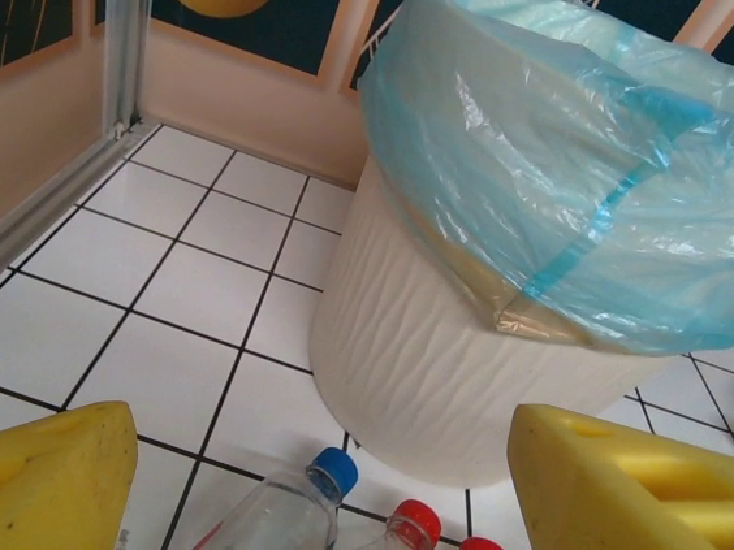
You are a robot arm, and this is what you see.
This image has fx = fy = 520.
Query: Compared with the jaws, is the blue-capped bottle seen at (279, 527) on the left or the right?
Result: Left.
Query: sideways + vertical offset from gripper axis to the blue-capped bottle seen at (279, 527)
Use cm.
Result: 2.5 centimeters left, then 23.3 centimeters down.
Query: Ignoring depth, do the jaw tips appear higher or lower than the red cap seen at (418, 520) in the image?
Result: Higher.
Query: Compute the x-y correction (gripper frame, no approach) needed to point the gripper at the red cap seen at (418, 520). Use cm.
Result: 6.2 centimeters right, then 22.5 centimeters down.
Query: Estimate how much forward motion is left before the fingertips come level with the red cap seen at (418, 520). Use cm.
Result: 13.9 centimeters.
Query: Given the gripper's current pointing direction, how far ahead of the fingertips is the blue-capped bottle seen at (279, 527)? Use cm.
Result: 14.0 centimeters.
